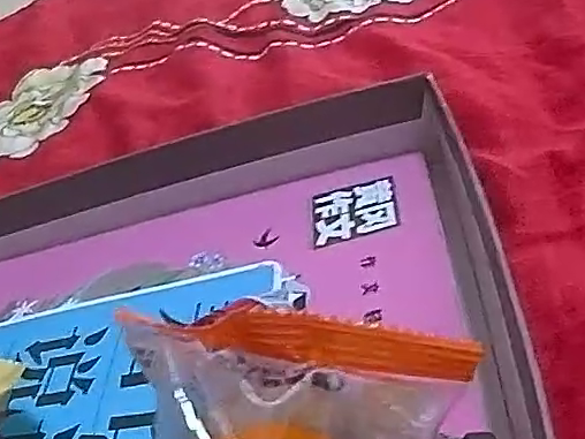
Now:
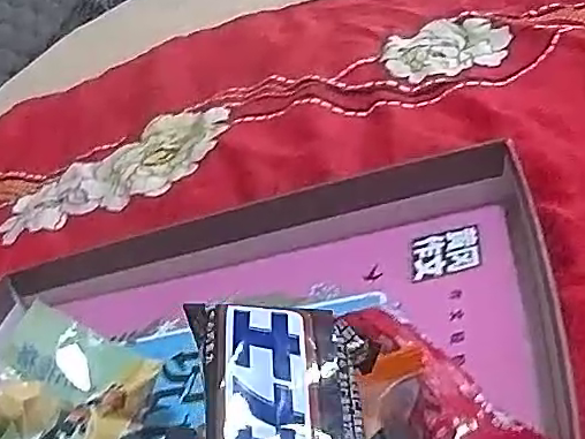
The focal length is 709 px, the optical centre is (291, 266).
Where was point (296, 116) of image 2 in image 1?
[180, 63]
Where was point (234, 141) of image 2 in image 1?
[110, 92]
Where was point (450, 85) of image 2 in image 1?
[356, 23]
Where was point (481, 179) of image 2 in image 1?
[396, 122]
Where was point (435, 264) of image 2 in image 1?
[342, 225]
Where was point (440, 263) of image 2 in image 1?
[348, 223]
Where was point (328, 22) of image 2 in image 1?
out of view
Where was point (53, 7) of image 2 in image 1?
out of view
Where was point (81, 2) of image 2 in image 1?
out of view
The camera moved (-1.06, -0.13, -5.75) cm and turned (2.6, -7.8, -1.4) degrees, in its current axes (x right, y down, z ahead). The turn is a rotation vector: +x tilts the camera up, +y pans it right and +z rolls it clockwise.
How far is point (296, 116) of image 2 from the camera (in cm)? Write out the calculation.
In image 1: (180, 63)
Lens distortion: too large to triangulate
Estimated depth ≈ 46.5 cm
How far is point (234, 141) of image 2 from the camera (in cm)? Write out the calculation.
In image 1: (110, 92)
Lens distortion: too large to triangulate
Estimated depth ≈ 47.0 cm
